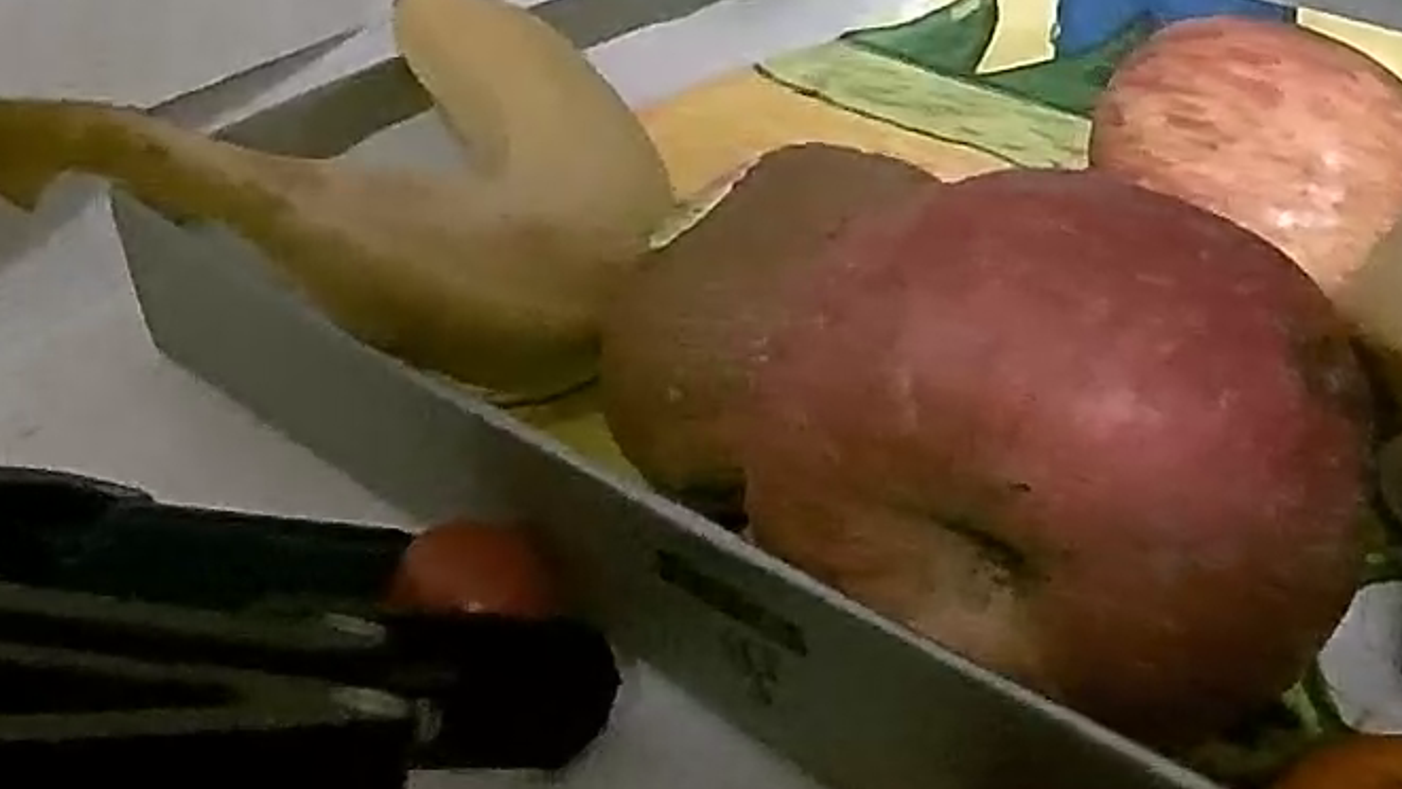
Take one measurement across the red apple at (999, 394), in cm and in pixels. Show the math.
Actual span ≈ 6.6 cm
Opposite edges: (795, 299), (1360, 562)
Apparent span = √((1360 - 795)² + (562 - 299)²) = 623 px
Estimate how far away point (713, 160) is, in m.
0.348
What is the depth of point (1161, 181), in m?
0.212
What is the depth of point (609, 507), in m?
0.189
